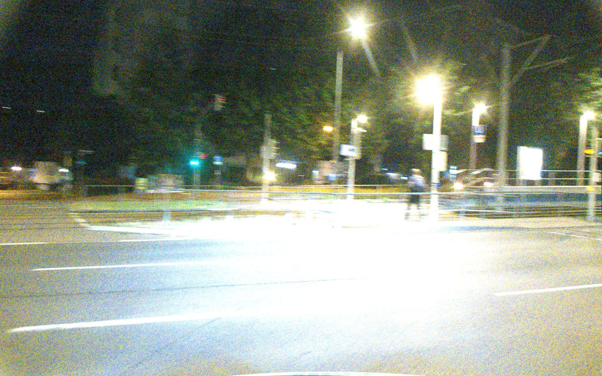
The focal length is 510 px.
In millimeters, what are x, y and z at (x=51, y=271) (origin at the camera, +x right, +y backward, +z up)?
(-3812, -7595, -1240)

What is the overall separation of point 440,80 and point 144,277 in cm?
3907

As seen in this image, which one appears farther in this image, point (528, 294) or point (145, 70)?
point (145, 70)

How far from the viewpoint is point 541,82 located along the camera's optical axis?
43004 mm

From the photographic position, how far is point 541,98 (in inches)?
1712

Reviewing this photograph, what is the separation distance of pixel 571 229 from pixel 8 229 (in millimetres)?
15586

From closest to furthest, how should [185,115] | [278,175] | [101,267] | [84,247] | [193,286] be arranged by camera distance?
[193,286] → [101,267] → [84,247] → [185,115] → [278,175]

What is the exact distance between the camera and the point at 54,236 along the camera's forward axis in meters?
11.6

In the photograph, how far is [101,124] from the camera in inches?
1710

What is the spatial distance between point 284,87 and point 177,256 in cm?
3573

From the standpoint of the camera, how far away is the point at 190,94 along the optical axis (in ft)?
147

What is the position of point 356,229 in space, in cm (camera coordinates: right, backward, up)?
(131, -1314, -111)

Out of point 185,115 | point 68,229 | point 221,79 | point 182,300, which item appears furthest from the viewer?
point 221,79

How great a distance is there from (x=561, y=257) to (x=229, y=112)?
3545 centimetres

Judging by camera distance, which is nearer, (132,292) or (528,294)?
(132,292)

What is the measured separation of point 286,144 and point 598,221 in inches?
1195

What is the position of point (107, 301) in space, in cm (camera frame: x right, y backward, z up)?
(-234, -598, -131)

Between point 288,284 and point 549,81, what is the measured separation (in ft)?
137

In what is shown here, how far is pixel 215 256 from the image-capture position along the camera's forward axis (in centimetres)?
931

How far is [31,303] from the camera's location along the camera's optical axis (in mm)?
5818

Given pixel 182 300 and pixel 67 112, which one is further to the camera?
pixel 67 112

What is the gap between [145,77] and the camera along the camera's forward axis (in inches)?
1954

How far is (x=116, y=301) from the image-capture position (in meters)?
6.06
